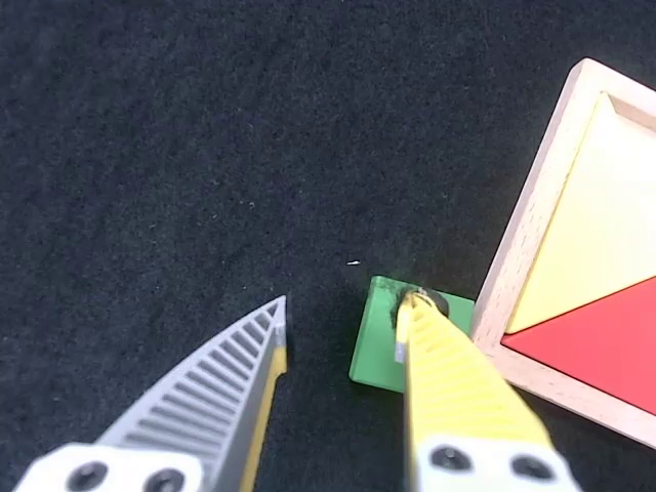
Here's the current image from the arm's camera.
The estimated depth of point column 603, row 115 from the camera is 17.5 centimetres.
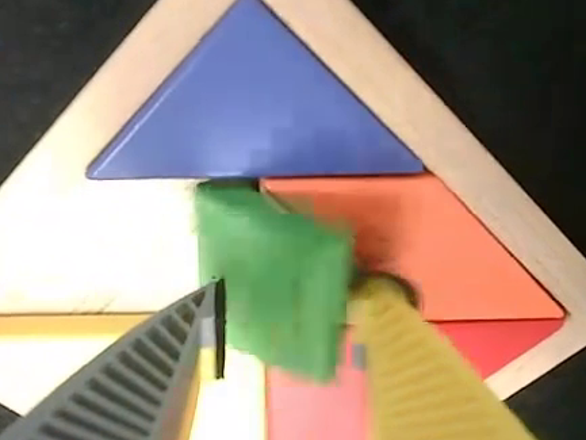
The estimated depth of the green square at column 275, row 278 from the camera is 11.5 centimetres.
